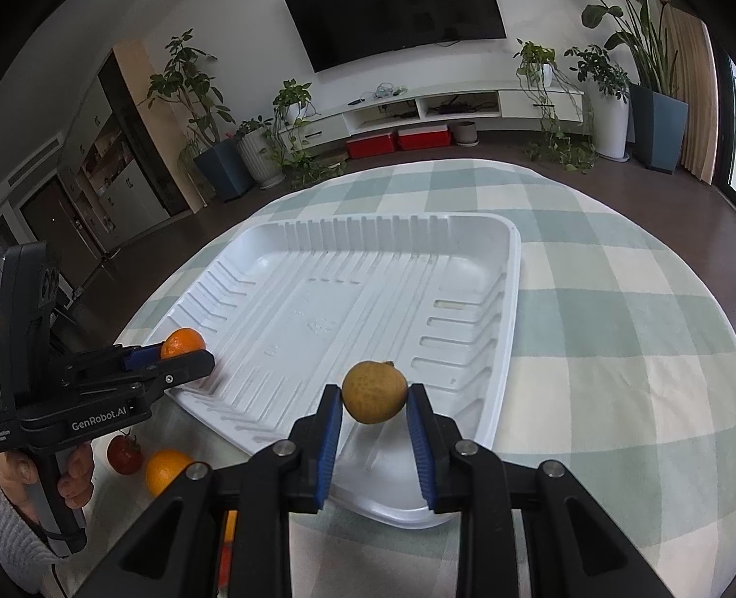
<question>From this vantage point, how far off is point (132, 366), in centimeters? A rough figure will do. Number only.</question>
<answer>17</answer>
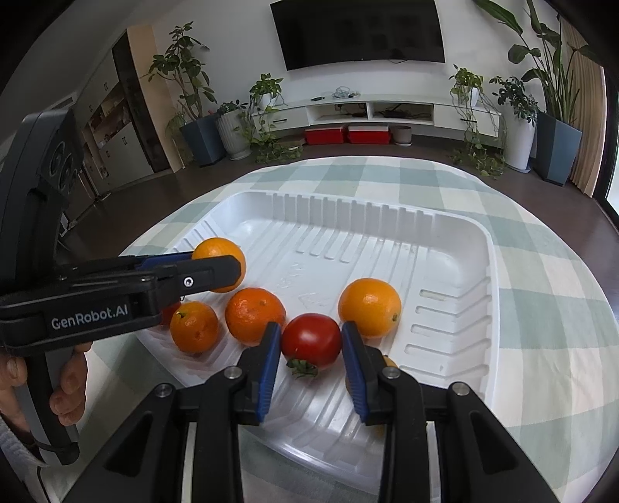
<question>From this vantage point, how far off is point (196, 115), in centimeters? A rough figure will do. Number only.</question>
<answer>194</answer>
